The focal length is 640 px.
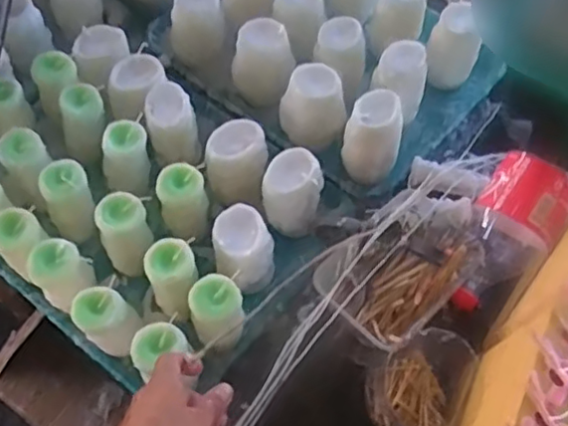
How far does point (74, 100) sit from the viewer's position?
76.7cm

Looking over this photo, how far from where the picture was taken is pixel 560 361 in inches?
19.48

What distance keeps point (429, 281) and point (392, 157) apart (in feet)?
0.620

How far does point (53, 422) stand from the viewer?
1315 mm

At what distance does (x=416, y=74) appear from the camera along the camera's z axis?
31.68 inches

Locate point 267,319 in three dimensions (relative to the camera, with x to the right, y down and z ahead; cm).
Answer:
(-2.0, 12.3, 74.2)

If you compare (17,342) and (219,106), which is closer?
(219,106)

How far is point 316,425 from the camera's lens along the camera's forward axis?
2.157 feet

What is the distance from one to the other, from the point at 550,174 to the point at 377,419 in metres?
0.319

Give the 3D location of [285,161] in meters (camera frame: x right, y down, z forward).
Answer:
(0.002, -0.060, 0.744)

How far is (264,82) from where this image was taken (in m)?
0.855

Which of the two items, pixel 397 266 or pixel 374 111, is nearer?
pixel 397 266

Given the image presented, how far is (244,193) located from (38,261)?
0.246 m

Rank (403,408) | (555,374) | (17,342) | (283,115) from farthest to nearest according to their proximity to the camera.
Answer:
1. (17,342)
2. (283,115)
3. (403,408)
4. (555,374)

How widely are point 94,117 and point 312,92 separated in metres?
0.266

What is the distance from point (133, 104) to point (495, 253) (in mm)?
481

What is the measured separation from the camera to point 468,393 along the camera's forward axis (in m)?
0.628

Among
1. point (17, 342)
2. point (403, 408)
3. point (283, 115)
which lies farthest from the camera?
point (17, 342)

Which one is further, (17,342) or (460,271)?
(17,342)

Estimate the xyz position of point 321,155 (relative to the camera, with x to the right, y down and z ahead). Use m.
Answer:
(0.050, -0.075, 0.834)

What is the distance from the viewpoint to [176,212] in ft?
2.428

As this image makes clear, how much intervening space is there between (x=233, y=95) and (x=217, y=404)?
51.4 cm

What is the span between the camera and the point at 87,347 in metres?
0.725
